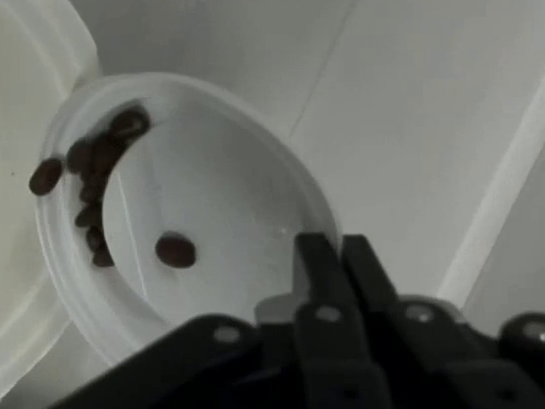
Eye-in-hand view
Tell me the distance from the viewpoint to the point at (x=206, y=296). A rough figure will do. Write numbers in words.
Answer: Twenty centimetres.
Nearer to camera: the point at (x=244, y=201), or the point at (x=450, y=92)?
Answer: The point at (x=244, y=201).
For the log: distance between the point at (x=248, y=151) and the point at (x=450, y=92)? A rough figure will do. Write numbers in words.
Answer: Sixteen centimetres.
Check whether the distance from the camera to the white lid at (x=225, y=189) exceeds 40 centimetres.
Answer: Nope.
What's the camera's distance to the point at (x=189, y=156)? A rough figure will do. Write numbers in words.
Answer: Nineteen centimetres.
